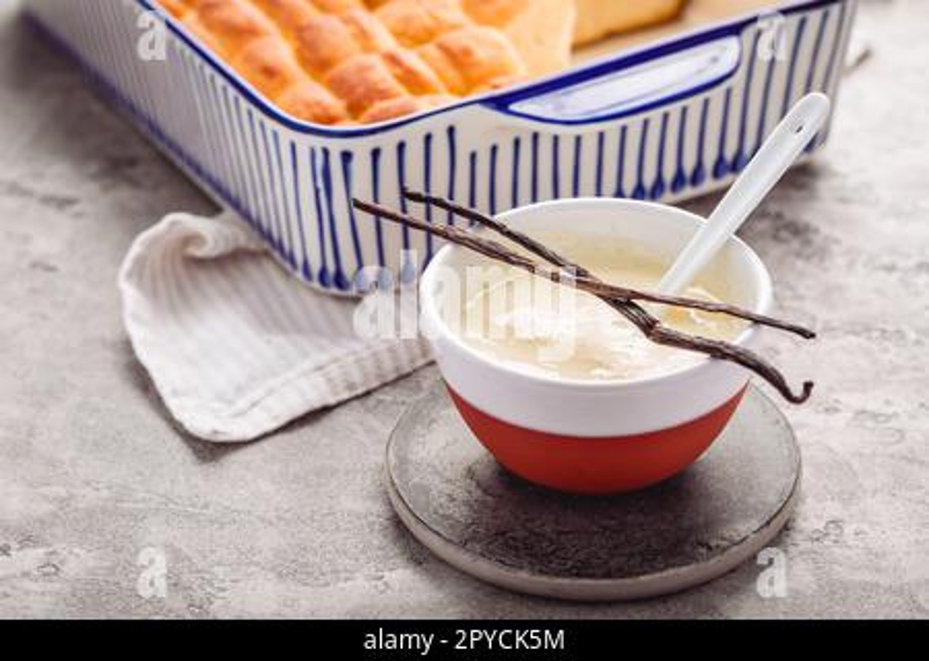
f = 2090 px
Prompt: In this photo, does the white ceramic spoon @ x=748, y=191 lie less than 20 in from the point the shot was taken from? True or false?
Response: False.

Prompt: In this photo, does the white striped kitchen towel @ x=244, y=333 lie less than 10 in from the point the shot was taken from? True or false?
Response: False.

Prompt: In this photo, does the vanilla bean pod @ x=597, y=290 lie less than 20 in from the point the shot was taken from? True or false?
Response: False.

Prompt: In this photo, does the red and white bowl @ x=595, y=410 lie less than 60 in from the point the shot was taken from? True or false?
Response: True.

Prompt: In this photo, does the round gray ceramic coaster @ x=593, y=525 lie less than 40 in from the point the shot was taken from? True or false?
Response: True.

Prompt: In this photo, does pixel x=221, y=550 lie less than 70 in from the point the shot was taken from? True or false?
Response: True.

